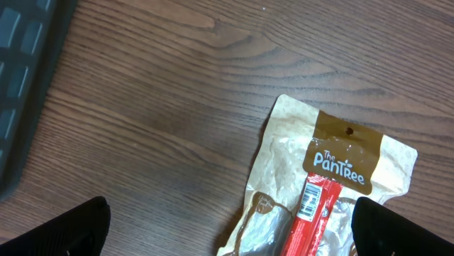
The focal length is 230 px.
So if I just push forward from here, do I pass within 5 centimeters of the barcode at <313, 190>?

No

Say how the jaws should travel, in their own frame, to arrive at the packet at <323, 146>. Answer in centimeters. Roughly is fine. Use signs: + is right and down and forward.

9, 4, 12

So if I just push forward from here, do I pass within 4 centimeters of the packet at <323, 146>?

No

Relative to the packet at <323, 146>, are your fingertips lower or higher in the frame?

Lower

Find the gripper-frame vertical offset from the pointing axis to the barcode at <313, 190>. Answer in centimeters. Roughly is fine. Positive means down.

7

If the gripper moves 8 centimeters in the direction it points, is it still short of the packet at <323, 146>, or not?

Yes

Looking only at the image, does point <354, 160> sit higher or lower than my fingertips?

Higher

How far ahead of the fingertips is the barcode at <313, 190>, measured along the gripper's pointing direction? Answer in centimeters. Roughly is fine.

9

